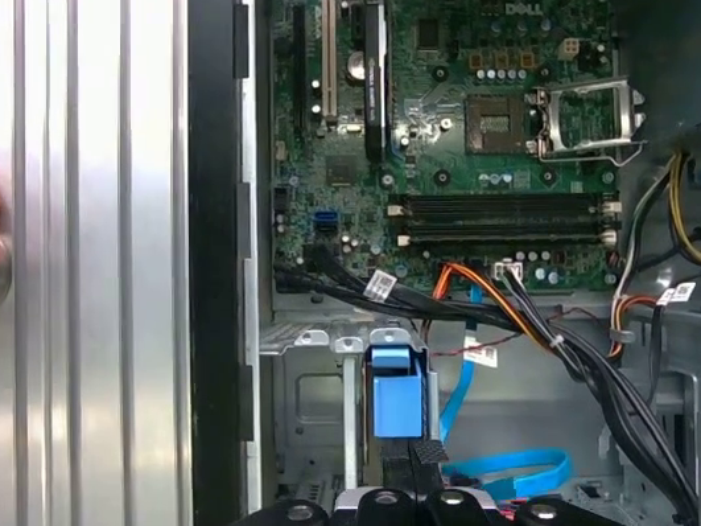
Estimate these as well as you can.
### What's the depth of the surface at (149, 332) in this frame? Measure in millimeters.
The depth is 397 mm.

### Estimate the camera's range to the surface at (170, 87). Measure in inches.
15.7 in, roughly.

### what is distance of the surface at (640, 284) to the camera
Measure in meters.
Estimated at 0.369 m.

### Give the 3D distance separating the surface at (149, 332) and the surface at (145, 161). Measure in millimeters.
Just about 128 mm.

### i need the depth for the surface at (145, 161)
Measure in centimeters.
Depth: 39.9 cm.

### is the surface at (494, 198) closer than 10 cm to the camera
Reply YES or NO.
NO

